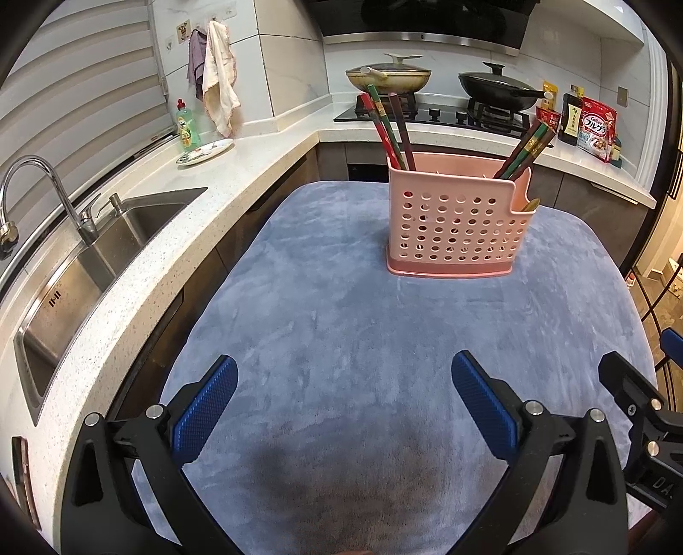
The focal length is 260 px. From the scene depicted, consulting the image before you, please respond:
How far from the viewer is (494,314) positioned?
280 mm

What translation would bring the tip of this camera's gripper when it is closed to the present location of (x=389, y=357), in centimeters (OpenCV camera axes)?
(4.9, 4.9, 12.9)

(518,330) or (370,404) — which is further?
(518,330)

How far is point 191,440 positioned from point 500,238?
0.343 m

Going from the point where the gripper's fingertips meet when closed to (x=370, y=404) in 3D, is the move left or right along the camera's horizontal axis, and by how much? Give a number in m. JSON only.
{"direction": "right", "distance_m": 0.027}

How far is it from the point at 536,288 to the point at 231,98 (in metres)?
0.911

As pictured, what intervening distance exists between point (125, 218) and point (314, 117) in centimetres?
75.4

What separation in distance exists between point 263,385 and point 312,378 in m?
0.053

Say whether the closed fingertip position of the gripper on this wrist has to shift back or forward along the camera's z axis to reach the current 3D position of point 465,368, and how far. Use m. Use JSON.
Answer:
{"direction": "back", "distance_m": 0.034}

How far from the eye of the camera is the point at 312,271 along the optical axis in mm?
357

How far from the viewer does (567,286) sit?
11.46 inches

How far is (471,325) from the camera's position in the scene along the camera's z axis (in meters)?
0.275

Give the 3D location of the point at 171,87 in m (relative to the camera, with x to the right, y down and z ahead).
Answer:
(-0.653, -0.726, 0.643)

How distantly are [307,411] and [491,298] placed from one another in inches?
10.14

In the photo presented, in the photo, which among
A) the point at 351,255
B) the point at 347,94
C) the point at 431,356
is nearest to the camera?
the point at 431,356

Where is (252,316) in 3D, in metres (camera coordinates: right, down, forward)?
(-0.111, 0.050, 0.311)

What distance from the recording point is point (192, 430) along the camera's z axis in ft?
0.217

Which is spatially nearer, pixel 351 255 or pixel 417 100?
pixel 351 255

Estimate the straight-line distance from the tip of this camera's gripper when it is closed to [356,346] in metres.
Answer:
0.149

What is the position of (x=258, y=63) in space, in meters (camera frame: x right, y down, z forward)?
(-0.255, -0.652, 0.576)

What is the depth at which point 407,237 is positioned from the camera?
0.302 metres

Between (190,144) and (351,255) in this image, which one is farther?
(190,144)

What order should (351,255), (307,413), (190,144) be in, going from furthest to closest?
(190,144), (351,255), (307,413)

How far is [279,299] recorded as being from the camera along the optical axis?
1.076ft

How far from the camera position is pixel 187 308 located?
0.352m

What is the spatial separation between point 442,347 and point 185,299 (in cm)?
35.9

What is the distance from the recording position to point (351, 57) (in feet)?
3.053
